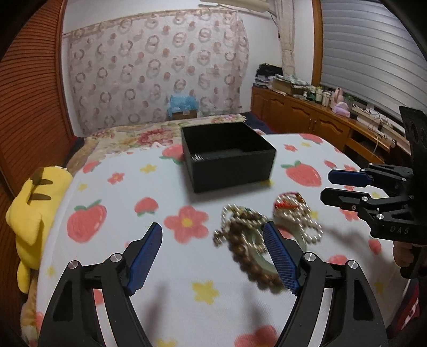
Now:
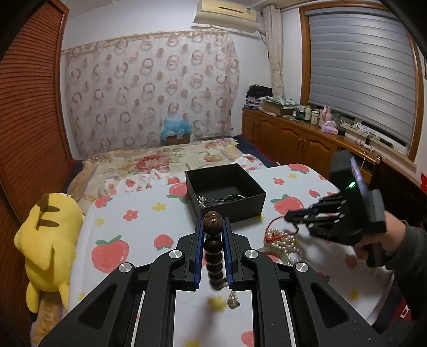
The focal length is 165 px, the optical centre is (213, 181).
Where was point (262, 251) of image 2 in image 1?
[272, 223]
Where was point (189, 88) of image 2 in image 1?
[196, 65]
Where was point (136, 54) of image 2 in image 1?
[141, 32]
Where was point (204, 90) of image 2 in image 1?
[212, 67]
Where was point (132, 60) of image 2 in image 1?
[137, 38]
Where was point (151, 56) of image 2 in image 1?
[157, 34]
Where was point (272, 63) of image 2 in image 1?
[283, 42]
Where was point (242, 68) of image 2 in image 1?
[252, 46]
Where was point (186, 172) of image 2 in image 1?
[181, 128]
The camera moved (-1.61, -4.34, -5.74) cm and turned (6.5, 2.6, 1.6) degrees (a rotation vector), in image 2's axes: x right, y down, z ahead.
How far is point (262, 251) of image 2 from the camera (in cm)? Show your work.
Same point in image 1: (272, 223)
Lens distortion: too large to triangulate
Depth by eye ≈ 24.7 cm
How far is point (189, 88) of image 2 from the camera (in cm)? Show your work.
Same point in image 1: (196, 65)
Lens distortion: too large to triangulate
Depth by eye ≈ 183.5 cm
